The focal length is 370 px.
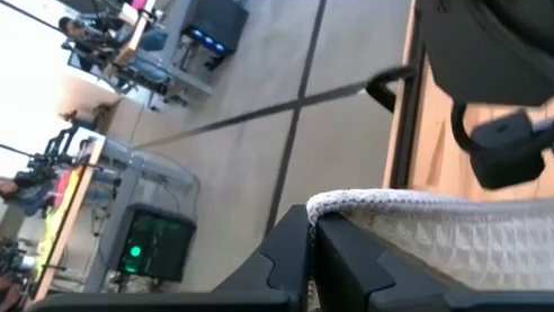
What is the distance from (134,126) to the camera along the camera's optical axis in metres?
5.12

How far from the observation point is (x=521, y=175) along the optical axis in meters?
0.23

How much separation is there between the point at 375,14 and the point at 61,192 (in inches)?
100.57

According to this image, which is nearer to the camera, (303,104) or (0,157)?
(303,104)

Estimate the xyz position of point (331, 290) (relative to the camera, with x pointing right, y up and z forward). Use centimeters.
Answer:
(1.2, -3.0, 8.1)

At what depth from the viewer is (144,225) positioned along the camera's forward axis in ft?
8.55

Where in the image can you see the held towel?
[496, 237]

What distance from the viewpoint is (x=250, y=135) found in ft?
8.79

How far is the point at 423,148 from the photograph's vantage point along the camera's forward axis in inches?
21.94

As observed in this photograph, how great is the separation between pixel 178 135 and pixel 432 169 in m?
3.47

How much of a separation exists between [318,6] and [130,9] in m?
1.63

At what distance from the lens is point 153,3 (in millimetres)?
3179

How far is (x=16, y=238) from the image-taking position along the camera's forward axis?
2.89 metres

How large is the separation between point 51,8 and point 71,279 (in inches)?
120.75

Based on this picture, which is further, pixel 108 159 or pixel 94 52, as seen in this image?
pixel 94 52

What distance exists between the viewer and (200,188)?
2970mm

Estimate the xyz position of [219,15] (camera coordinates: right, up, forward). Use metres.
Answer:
(-0.539, 1.307, 3.372)

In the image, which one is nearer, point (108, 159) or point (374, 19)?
point (374, 19)
